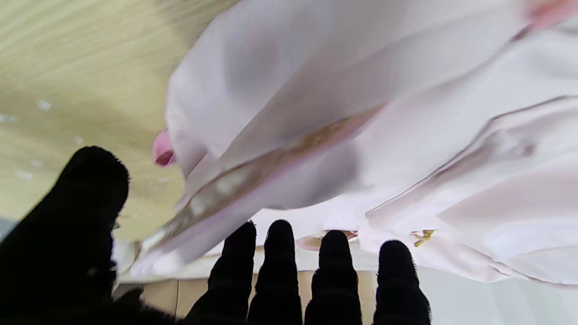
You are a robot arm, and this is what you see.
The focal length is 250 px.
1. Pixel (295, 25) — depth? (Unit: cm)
13.1 centimetres.
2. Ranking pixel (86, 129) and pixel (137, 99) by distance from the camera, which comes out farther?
Pixel (86, 129).
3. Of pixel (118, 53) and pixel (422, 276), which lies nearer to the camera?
Pixel (118, 53).
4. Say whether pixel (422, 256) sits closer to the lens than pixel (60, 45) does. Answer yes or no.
No.
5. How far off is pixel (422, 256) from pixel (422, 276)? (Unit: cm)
17.1 centimetres.
